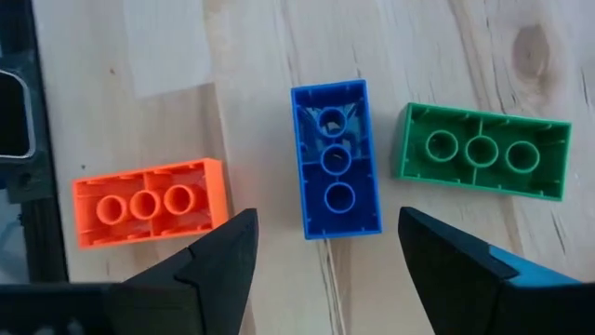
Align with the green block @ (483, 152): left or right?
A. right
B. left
A
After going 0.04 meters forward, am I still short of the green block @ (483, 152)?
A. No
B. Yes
A
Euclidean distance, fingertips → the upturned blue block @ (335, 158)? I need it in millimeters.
30 millimeters
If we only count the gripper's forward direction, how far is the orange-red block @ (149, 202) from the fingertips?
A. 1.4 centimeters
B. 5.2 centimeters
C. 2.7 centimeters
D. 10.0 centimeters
C
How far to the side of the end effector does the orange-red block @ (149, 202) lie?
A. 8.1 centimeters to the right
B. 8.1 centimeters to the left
B
